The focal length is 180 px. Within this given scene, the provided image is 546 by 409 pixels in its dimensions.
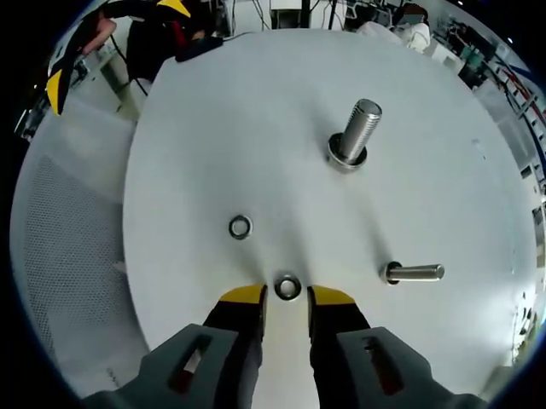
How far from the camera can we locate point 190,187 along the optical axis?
0.148 metres

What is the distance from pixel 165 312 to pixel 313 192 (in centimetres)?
16.2

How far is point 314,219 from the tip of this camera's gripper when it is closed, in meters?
0.059

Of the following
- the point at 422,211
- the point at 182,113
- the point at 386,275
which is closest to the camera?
the point at 386,275

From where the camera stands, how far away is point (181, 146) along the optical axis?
16.3cm

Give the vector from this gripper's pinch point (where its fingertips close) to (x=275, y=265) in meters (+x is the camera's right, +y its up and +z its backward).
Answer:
(-0.007, 0.021, -0.001)

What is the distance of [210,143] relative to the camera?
0.162 meters

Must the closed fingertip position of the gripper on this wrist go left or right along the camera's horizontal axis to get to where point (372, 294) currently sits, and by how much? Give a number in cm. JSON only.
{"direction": "right", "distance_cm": 6.8}

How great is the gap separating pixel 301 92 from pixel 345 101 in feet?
0.179

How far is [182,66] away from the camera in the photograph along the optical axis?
0.762 ft

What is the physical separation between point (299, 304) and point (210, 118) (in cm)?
20.0

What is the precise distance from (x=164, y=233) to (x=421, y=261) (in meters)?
0.231

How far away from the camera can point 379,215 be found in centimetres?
13.6

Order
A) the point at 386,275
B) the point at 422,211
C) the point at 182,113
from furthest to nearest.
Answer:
the point at 182,113, the point at 422,211, the point at 386,275

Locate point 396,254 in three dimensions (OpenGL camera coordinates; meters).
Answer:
(0.098, -0.038, -0.125)

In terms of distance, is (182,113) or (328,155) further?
(182,113)

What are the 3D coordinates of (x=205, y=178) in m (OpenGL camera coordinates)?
(-0.065, 0.027, -0.150)

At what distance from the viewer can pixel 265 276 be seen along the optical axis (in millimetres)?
124

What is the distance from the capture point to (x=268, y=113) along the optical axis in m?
0.173

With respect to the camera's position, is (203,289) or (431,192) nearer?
(203,289)

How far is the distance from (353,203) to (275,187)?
0.066m

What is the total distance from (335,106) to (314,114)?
33mm

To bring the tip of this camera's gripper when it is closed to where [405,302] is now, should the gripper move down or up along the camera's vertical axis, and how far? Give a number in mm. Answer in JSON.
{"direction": "down", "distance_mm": 19}

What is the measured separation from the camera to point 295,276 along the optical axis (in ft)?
0.405

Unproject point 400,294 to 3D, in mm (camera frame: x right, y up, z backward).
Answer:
(101, -72, -114)

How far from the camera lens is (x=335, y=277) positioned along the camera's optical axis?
0.402ft

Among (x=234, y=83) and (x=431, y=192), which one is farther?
(x=234, y=83)
